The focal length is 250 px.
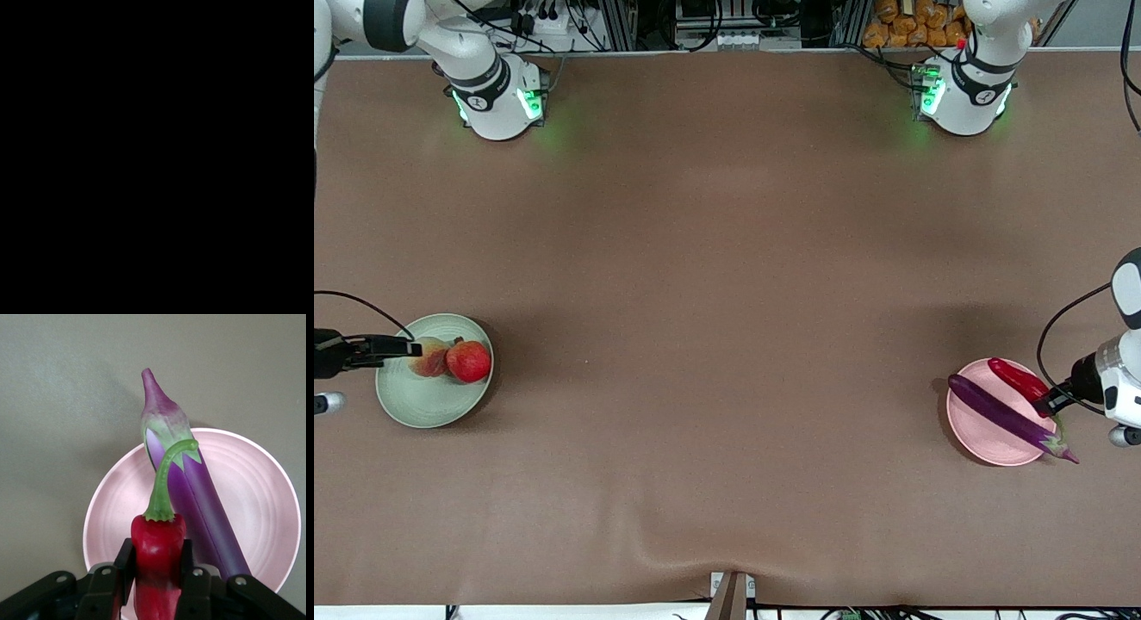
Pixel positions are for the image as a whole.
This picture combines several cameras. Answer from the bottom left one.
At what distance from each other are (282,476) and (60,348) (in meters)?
0.223

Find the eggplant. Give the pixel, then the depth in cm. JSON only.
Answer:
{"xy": [197, 499], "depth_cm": 18.0}

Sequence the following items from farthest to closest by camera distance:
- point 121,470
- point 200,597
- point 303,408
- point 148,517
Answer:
point 303,408 > point 121,470 > point 148,517 > point 200,597

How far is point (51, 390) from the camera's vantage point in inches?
8.63

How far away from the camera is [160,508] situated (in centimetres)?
14.3

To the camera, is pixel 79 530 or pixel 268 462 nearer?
pixel 268 462

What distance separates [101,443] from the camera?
0.745ft

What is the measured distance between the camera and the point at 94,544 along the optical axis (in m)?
0.218

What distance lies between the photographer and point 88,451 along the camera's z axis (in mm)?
227

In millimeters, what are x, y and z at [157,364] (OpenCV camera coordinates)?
(4, -91, 221)

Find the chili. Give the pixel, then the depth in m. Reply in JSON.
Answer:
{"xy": [159, 547], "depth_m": 0.133}

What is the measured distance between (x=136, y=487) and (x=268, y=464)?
122 mm

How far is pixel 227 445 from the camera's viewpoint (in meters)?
0.220

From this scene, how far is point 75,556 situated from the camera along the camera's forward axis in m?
0.238

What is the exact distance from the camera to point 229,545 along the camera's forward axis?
0.627ft

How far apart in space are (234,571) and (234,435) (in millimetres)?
111

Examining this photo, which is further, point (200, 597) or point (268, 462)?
point (268, 462)

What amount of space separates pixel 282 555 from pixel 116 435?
0.652 ft

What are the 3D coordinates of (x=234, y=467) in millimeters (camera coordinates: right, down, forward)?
(78, 0, 229)
